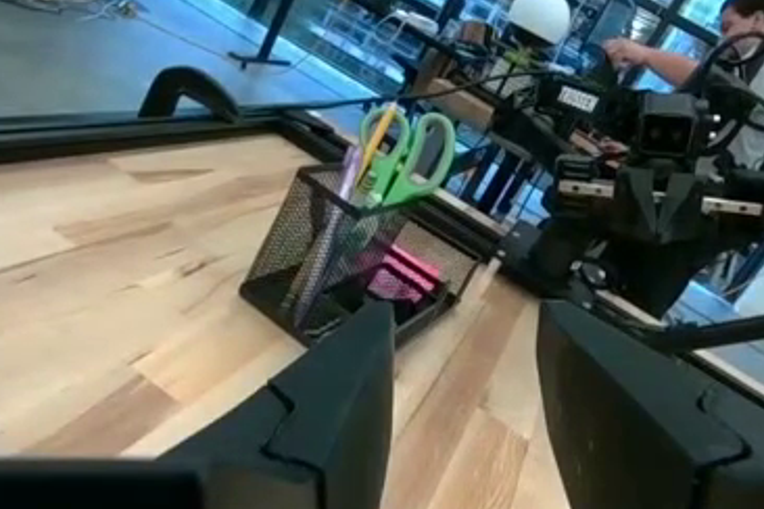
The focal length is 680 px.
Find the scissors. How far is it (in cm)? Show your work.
Position in the image: (393, 186)
Opposite edges: (407, 117), (407, 201)
Span in pixels = 201 - 117 = 84 px
True span ~ 6.0 cm
Depth = focal length * true span / span in pixels = 680 * 6.0 / 84 = 48.6 cm
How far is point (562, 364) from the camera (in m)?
0.092
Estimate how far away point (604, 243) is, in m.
0.778
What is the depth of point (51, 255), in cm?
39.9
